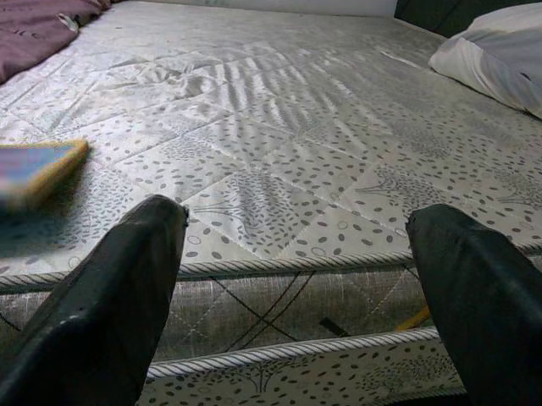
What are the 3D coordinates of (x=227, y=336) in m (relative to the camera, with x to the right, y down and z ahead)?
(-0.033, 0.101, 0.251)

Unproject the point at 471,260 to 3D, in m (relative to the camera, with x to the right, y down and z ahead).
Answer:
(0.042, 0.013, 0.072)

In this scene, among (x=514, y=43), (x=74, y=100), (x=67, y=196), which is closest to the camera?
(x=67, y=196)

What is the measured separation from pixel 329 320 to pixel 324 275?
0.121 feet

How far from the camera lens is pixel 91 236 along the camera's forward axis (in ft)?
0.865

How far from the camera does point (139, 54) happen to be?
69.5 centimetres

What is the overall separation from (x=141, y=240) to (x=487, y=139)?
1.818 ft

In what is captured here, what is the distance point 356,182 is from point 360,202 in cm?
3.7

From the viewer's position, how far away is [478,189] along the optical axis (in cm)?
37.6

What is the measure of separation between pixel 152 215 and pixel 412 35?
1.350m

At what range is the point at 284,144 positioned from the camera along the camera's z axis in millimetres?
422

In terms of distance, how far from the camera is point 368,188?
0.355 meters

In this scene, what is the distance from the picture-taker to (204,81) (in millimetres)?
593

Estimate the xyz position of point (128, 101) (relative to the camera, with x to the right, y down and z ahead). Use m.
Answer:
(-0.208, -0.139, 0.491)

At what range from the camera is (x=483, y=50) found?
683 mm

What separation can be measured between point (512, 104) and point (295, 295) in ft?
2.064

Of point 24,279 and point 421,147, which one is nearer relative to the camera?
point 24,279

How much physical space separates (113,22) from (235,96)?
2.037ft

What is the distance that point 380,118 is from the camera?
1.709ft

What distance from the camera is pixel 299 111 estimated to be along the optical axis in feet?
1.694

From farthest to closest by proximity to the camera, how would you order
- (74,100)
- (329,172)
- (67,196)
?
(74,100), (329,172), (67,196)

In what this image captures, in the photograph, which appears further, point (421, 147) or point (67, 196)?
point (421, 147)

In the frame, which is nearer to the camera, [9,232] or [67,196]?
[9,232]
